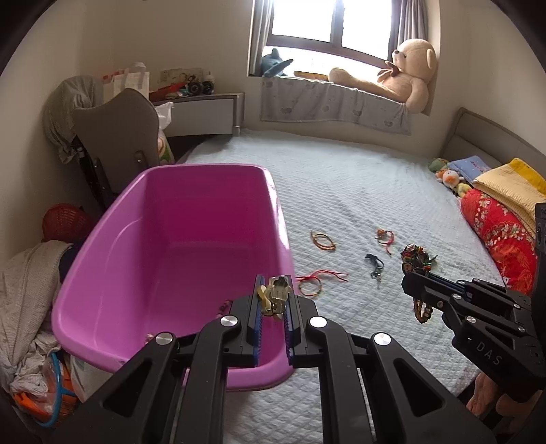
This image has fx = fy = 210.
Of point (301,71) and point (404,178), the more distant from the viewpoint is point (301,71).
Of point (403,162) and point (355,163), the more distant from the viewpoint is point (403,162).
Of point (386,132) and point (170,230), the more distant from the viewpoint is point (386,132).
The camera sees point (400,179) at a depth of 36.6 in.
